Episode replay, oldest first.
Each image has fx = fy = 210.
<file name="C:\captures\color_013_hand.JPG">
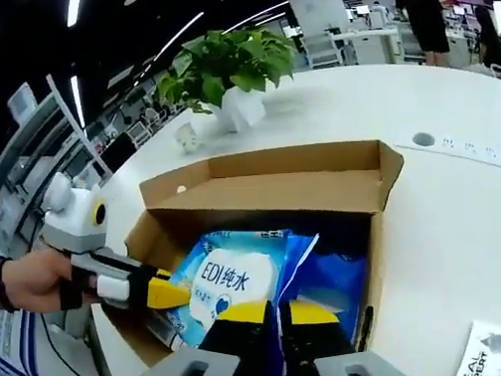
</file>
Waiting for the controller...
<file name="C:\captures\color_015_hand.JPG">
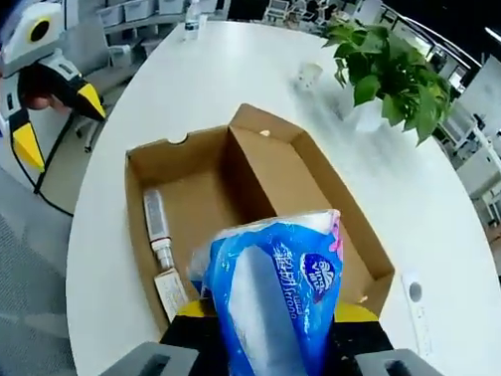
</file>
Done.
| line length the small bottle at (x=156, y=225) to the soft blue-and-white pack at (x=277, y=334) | 23.5 cm |
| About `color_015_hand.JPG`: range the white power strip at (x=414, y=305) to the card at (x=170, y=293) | 40.6 cm |
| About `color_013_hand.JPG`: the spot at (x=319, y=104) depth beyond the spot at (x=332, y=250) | 36.9 cm |
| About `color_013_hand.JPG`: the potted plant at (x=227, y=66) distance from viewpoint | 44.6 cm |
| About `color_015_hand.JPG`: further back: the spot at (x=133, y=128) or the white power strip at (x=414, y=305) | the spot at (x=133, y=128) |
